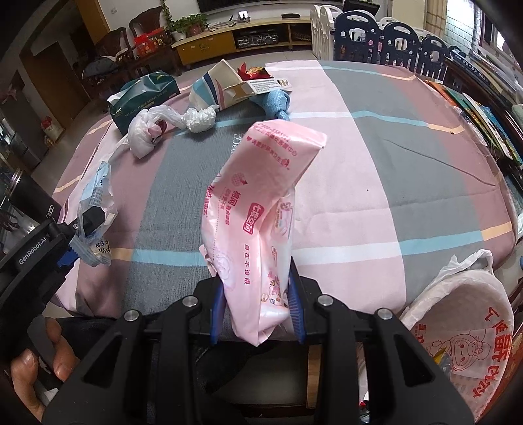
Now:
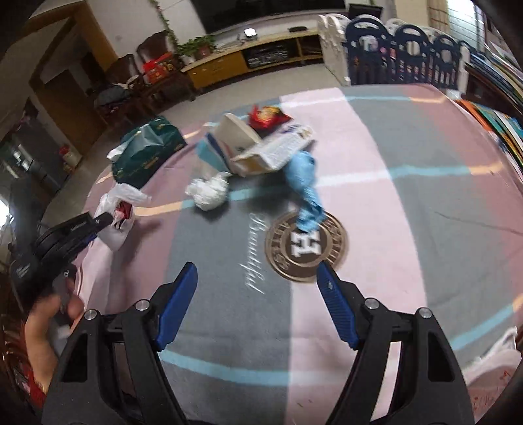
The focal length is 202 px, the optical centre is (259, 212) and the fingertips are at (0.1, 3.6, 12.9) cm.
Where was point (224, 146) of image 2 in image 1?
[216, 84]
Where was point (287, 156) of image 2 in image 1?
[267, 88]
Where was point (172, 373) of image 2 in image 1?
[149, 271]
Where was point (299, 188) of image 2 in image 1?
[275, 111]
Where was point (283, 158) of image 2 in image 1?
[263, 88]
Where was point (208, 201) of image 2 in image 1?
[199, 121]
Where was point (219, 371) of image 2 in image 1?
[196, 258]
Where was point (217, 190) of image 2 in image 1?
[208, 114]
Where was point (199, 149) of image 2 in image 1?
[196, 85]
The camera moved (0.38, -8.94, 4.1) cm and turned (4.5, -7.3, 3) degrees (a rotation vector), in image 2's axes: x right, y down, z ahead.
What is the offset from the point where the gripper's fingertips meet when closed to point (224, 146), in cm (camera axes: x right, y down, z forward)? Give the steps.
Match in image 1: (216, 84)
Lens distortion: too large to triangulate
Depth by eye ≈ 23.7 cm
Right of the camera ≈ -4.2 cm
Down from the camera ≈ -8.0 cm
Offset = (right, down, depth) − fingertips = (-4.2, -8.0, 23.7) − (0.1, 3.6, 12.9) = (-4.3, -11.6, 10.8) cm
Between the fingers? no
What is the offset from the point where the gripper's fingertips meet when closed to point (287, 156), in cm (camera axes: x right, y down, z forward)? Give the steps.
Match in image 1: (267, 88)
Lens distortion: too large to triangulate
Depth by eye ≈ 20.9 cm
Right of the camera ≈ 3.0 cm
Down from the camera ≈ -6.0 cm
Offset = (right, down, depth) − fingertips = (3.0, -6.0, 20.9) − (0.1, 3.6, 12.9) = (2.9, -9.6, 8.0) cm
Between the fingers? no
